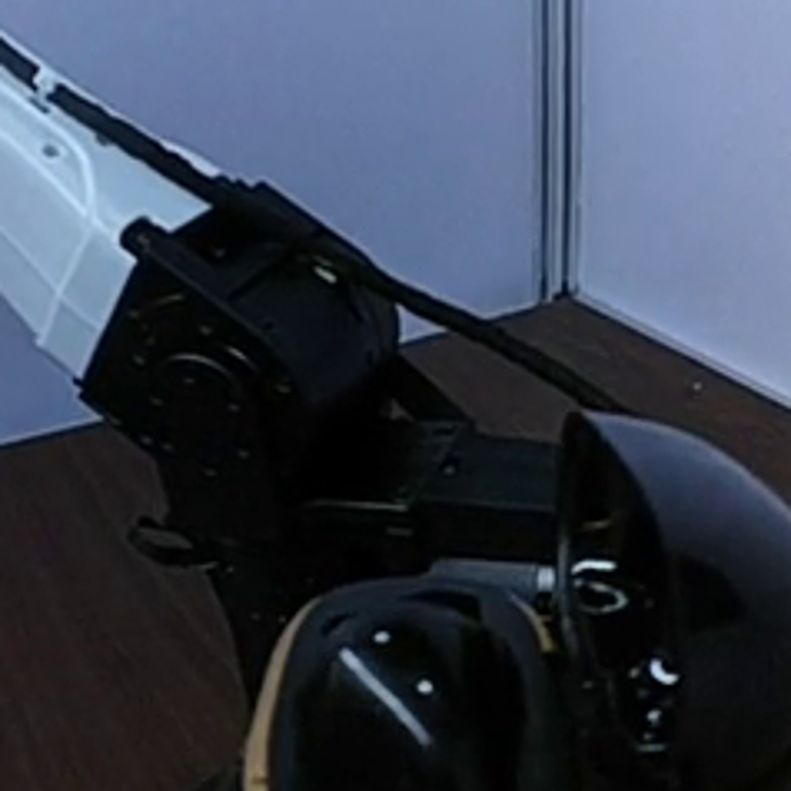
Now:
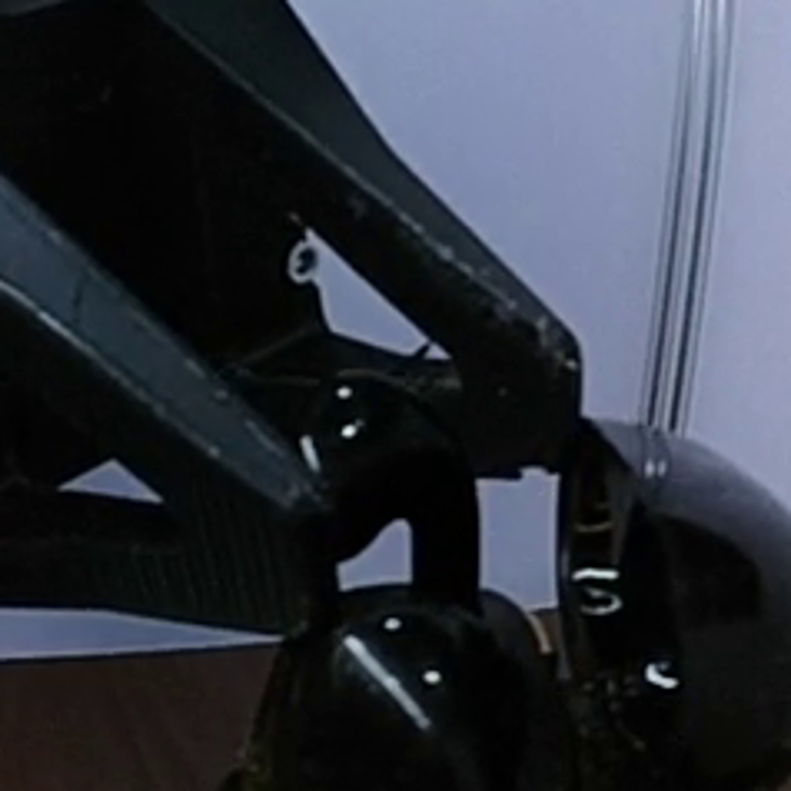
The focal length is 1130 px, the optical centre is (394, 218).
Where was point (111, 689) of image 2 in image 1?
[70, 461]
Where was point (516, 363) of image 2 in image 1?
moved
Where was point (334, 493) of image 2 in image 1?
on the gripper
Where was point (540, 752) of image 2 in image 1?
on the gripper
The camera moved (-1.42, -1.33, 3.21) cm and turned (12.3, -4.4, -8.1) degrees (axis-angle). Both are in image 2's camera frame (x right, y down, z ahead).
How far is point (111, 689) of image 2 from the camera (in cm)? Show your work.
Same point in image 1: (70, 461)
Lens distortion: too large to triangulate
Estimated depth ~ 68.6 cm
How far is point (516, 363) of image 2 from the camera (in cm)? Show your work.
Same point in image 1: it moved, so can't triangulate
Estimated depth ~ 11.2 cm
